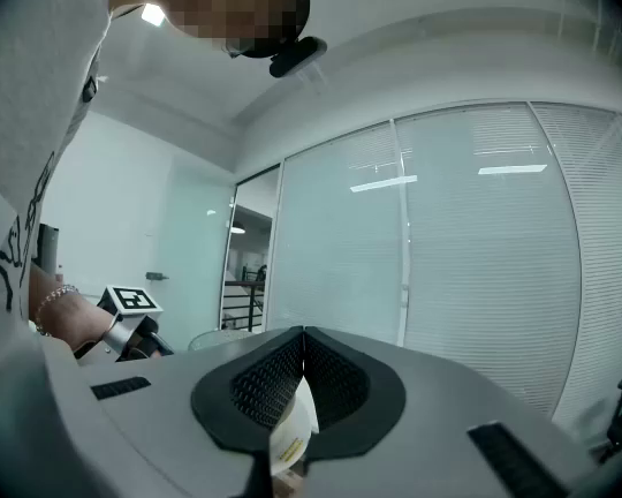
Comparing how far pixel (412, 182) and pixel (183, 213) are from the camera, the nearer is pixel (412, 182).
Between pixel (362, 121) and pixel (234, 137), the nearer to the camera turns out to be pixel (362, 121).
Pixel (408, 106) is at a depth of 3 ft.
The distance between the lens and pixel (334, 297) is 4 ft.
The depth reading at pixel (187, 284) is 5 ft.
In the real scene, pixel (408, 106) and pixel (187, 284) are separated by 9 ft, point to point.
